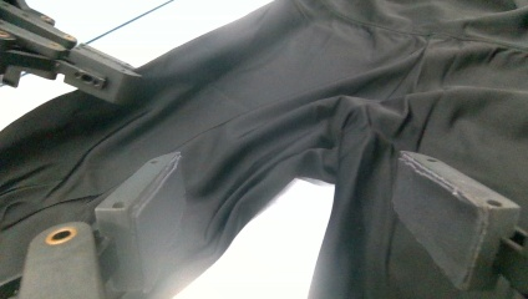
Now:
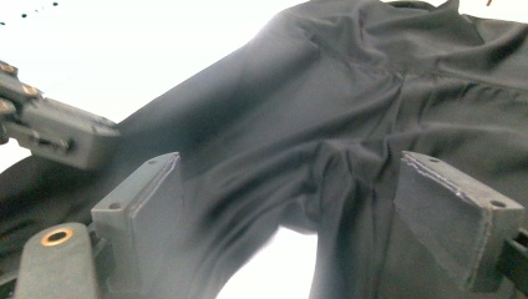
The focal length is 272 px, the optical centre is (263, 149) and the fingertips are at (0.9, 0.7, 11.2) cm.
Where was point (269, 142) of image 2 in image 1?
[286, 99]
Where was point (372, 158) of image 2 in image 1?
[392, 115]
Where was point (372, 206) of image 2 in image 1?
[391, 160]
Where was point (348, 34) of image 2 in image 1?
[368, 3]
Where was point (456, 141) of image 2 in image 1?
[480, 101]
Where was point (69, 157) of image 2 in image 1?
[103, 91]
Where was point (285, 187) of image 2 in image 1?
[303, 140]
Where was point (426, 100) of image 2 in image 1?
[450, 63]
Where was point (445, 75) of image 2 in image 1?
[472, 39]
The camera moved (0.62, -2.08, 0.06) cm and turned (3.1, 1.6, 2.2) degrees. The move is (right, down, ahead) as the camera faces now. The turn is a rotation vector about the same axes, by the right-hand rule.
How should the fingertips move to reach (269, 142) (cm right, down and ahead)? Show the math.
Match in image 1: (286, 99)
Lens distortion: small
Corrected for the turn = (286, 99) rotated by (-3.1, -1.6, -2.2) degrees = (277, 113)
Disparity in y = 113 - 142 = -29 px
Pixels from centre = 113 - 149 = -36 px
Depth = (focal length * move down - pixels from centre * move ahead) / disparity = (272 * (-2.08) - (-36) * 0.06) / (-29) = (-565.76 - (-2.16)) / (-29) = -563.6 / (-29) = 19.4 cm
Right of the camera = (x - centre x) * depth / focal length = (269 - 263) * 19.4 / 272 = 0.4 cm
Down from the camera = (y - centre y) * depth / focal length = (142 - 149) * 19.4 / 272 = -0.5 cm
Offset = (right, down, depth) - fingertips = (0.4, -0.5, 19.4) - (0.9, 0.7, 11.2) = (-0.5, -1.2, 8.2) cm
Would the fingertips close on that exact spot? no
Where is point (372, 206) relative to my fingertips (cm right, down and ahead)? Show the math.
Match in image 1: (391, 160)
Lens distortion: small
Corrected for the turn = (391, 160) rotated by (-3.1, -1.6, -2.2) degrees = (383, 170)
Disparity in y = 170 - 206 = -36 px
Pixels from centre = 170 - 149 = 21 px
Depth = (focal length * move down - pixels from centre * move ahead) / disparity = (272 * (-2.08) - 21 * 0.06) / (-36) = (-565.76 - 1.26) / (-36) = -567.02 / (-36) = 15.8 cm
Right of the camera = (x - centre x) * depth / focal length = (372 - 263) * 15.8 / 272 = 6.3 cm
Down from the camera = (y - centre y) * depth / focal length = (206 - 149) * 15.8 / 272 = 3.3 cm
Offset = (right, down, depth) - fingertips = (6.3, 3.3, 15.8) - (0.9, 0.7, 11.2) = (5.4, 2.6, 4.6) cm
Would the fingertips close on that exact spot? no
